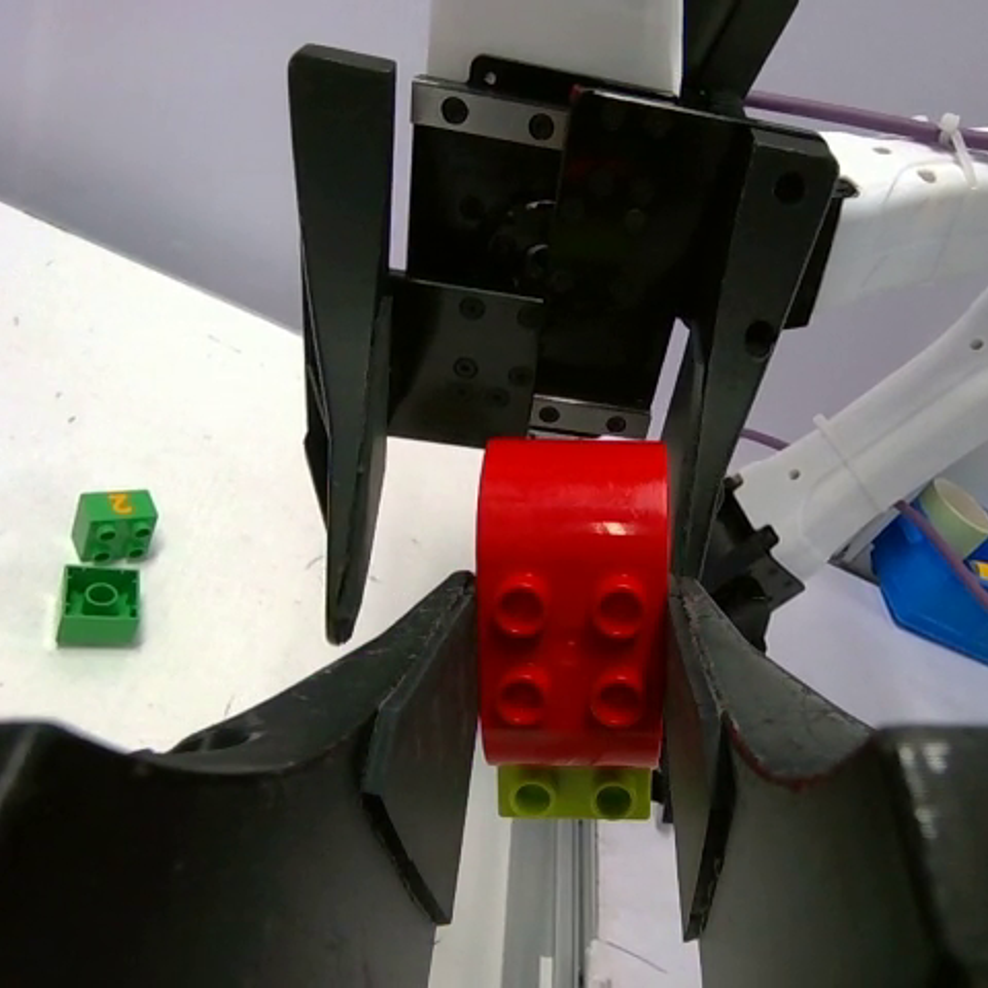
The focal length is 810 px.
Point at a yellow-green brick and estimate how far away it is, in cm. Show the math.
Position in the image: (573, 791)
Endpoints: (499, 793), (649, 793)
Span in the image = 649 − 499 = 150 px
Real span ≈ 2.9 cm
Distance from the camera = focal length × real span ÷ span in the image = 810 × 2.9 ÷ 150 = 15.7 cm
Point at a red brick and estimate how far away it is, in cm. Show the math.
Position in the image: (573, 616)
Endpoints: (569, 765), (575, 442)
Span in the image = √((575 − 569)² + (765 − 442)²) = 323 px
Real span ≈ 5.6 cm
Distance from the camera = focal length × real span ÷ span in the image = 810 × 5.6 ÷ 323 = 14.0 cm
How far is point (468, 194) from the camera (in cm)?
20.0
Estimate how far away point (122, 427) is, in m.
0.486
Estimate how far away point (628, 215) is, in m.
0.193
